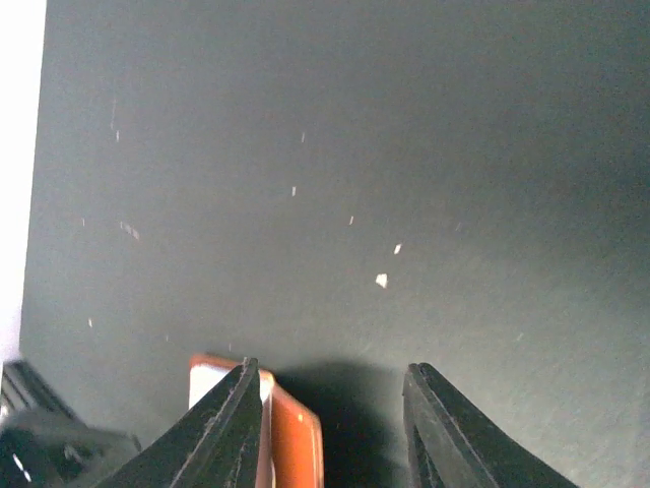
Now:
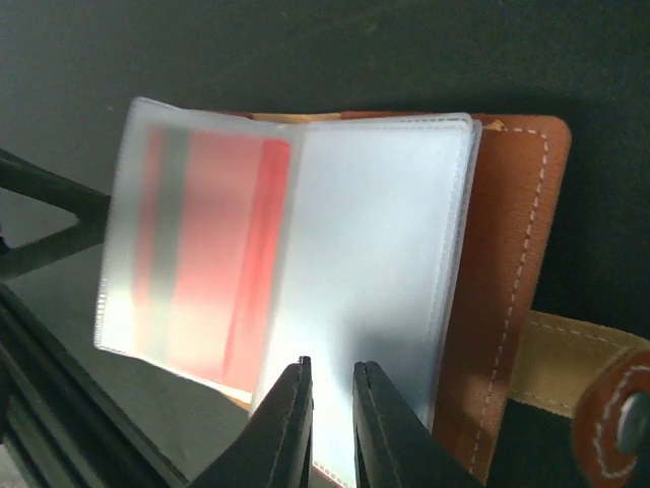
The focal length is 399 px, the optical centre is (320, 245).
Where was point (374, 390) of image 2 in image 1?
on the gripper
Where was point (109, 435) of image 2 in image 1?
out of view
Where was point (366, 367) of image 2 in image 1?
on the gripper
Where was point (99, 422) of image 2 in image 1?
out of view
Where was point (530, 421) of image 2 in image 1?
out of view
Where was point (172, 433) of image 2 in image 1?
out of view
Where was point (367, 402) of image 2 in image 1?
on the gripper
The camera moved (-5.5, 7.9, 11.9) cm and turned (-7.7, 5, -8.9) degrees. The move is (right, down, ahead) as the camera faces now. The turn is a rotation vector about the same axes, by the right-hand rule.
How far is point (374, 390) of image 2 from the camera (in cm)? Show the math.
Same point in image 1: it moves with the camera, so can't triangulate
Estimated depth ~ 7.7 cm
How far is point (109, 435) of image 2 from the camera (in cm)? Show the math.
Same point in image 1: out of view, so can't triangulate
Estimated depth ~ 20.2 cm
